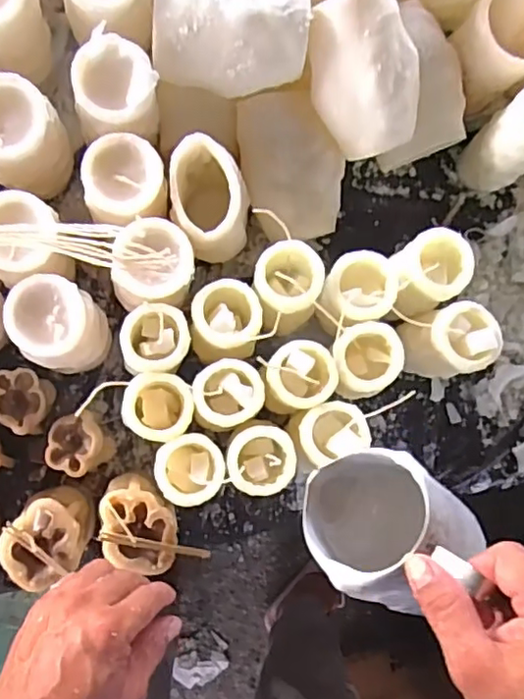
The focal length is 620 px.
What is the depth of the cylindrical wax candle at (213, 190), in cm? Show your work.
Edge pixels: (204, 133), (210, 263)
Real size ≈ 10.4 cm
Size in pixels = √((210 - 204)² + (263 - 133)²) = 130 px
Distance from the camera = focal length × real size / size in pixels = 620 × 10.4 / 130 = 49.6 cm
